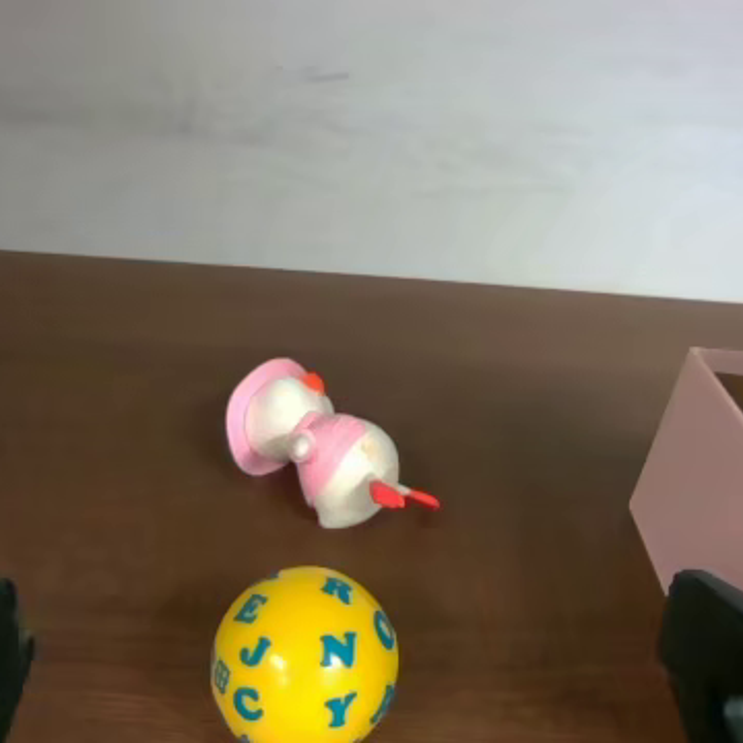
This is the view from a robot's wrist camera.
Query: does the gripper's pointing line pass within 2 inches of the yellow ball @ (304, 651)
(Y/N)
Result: N
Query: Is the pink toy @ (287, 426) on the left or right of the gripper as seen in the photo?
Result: left
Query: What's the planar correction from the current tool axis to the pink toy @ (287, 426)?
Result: 3.3 centimeters to the left, 10.6 centimeters down
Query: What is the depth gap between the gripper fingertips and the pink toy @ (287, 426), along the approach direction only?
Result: 23.1 centimeters
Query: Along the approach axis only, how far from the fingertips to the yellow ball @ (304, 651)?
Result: 8.9 centimeters
